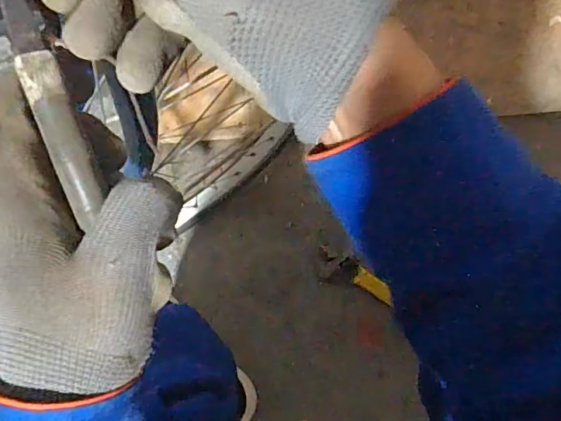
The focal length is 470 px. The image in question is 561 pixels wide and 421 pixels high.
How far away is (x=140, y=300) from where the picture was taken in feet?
0.607

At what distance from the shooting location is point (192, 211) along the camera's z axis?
0.746m

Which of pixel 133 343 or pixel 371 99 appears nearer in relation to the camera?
pixel 371 99

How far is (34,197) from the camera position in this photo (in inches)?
7.40

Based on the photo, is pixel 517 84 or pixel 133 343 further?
pixel 517 84

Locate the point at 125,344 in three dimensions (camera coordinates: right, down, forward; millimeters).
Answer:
(-58, 51, 186)

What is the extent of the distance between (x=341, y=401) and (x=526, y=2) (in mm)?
706

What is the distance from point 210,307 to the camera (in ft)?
2.571

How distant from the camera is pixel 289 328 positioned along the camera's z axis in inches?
30.13

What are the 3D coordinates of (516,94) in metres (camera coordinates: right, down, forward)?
(0.381, -0.187, 0.715)

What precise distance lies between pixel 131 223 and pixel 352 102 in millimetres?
95

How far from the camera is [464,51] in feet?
2.411

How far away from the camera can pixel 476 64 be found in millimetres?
734

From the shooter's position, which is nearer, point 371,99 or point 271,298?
point 371,99

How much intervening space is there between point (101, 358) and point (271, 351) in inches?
23.97

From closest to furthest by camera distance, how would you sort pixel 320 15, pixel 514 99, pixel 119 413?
pixel 320 15 < pixel 119 413 < pixel 514 99

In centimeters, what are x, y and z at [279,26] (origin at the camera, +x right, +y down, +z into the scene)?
(0.0, -5.5, 13.9)

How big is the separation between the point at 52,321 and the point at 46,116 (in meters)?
0.076

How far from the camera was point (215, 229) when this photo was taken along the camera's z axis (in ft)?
2.564

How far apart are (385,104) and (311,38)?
0.104 ft

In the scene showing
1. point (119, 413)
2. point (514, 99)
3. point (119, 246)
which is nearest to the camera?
point (119, 246)

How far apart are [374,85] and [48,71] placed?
0.120 meters

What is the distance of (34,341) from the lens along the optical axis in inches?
7.35
